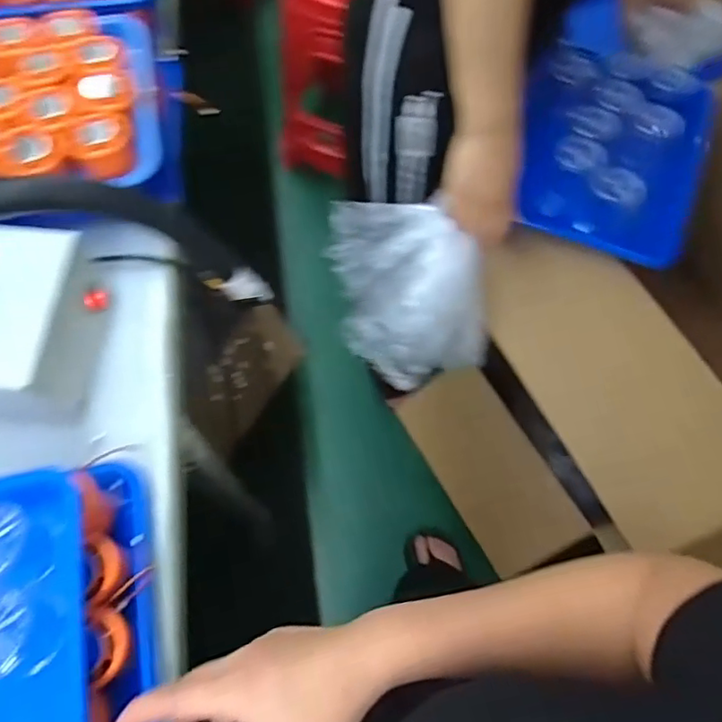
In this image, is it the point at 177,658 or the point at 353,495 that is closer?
the point at 177,658

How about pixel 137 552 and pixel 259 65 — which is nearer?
pixel 137 552

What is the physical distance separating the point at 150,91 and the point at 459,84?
0.337 m

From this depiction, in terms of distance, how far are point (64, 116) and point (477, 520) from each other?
2.780 ft

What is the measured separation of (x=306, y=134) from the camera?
4.759 ft

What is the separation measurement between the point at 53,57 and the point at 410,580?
1.048m

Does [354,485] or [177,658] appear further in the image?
[354,485]

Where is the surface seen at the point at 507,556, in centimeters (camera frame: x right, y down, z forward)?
(24.8, 33.2, 98.3)

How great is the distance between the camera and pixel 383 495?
4.270 feet

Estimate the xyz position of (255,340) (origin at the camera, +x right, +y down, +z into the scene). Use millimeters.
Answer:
(-204, -39, 1106)

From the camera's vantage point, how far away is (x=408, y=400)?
3.412ft

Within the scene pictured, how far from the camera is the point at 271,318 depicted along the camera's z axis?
1.133 m

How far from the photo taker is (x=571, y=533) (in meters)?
0.939

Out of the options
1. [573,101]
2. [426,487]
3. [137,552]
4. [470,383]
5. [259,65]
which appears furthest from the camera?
[259,65]

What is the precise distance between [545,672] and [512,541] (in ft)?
2.316

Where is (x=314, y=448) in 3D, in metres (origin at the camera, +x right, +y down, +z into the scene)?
(-0.107, 0.201, 1.326)

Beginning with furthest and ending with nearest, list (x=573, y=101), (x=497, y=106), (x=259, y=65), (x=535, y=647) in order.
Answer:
(x=259, y=65) > (x=573, y=101) > (x=497, y=106) > (x=535, y=647)

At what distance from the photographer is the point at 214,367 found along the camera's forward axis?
39.11 inches

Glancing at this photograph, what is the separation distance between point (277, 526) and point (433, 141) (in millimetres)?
756

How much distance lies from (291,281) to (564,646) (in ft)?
4.170

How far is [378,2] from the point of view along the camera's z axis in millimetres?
663

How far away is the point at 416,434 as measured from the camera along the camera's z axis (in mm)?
1043

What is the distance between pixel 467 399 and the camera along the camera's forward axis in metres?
0.998
